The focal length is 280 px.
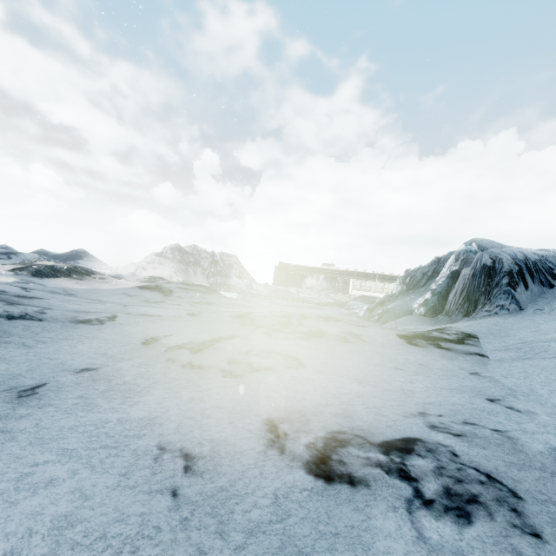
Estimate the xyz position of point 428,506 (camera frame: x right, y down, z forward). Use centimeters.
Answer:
(76, 115, 140)

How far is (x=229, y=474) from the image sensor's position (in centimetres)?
156

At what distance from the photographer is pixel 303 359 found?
4008 mm

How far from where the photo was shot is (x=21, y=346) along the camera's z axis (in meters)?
3.33

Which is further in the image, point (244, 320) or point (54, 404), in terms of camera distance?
point (244, 320)

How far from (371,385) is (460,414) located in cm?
92

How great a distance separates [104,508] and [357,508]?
1201 mm

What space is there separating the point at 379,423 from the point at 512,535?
38.8 inches

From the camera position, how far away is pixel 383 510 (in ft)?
4.43

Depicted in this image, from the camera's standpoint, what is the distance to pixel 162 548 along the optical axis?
1134 millimetres

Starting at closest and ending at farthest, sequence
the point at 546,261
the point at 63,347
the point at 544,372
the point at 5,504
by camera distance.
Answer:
the point at 5,504 < the point at 63,347 < the point at 544,372 < the point at 546,261

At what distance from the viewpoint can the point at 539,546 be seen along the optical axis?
127cm

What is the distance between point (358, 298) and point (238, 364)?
3063 cm

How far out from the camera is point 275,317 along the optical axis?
6891 mm

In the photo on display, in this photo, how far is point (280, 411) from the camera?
2.34 meters

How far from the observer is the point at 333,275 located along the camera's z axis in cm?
4866

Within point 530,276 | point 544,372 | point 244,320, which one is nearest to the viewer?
point 544,372

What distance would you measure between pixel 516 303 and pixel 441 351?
433 centimetres

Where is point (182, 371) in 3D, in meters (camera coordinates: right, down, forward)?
(-1.07, 1.04, 3.11)

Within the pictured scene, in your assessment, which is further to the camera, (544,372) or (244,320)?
(244,320)

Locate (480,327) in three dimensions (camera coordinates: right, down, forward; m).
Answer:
(5.19, 1.28, 7.12)

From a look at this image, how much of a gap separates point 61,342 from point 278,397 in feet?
10.3
